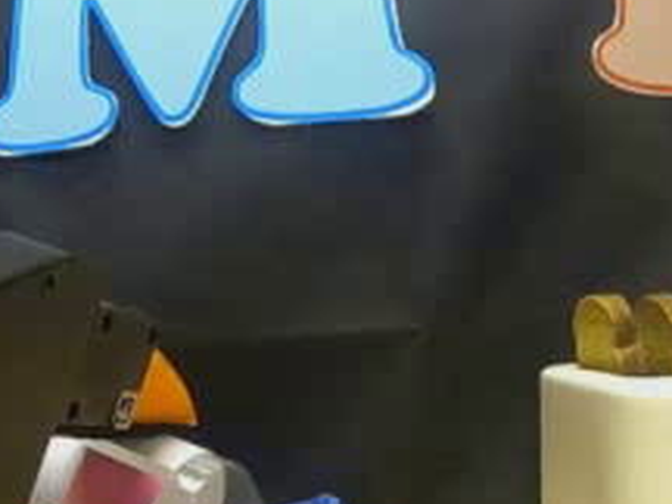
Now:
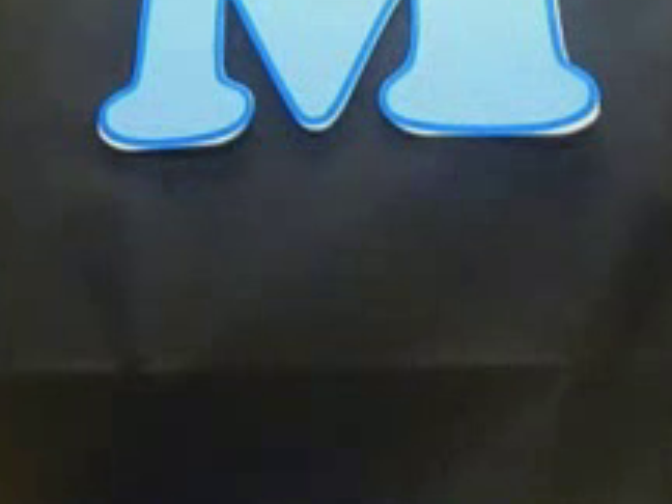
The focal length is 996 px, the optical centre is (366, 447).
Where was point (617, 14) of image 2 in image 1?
[454, 0]
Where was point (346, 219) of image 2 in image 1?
[207, 206]
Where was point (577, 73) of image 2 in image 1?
[413, 58]
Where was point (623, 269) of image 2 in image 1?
[466, 237]
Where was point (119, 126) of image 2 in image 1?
out of view
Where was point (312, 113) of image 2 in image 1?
[171, 111]
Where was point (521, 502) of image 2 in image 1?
[388, 459]
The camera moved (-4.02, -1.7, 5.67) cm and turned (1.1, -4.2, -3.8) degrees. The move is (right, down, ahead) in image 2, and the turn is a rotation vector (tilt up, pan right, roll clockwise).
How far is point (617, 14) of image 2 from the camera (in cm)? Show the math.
In image 1: (454, 0)
Lens distortion: too large to triangulate
Estimated depth ≈ 65.5 cm
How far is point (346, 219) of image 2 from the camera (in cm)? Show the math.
In image 1: (207, 206)
Lens distortion: too large to triangulate
Estimated depth ≈ 68.2 cm
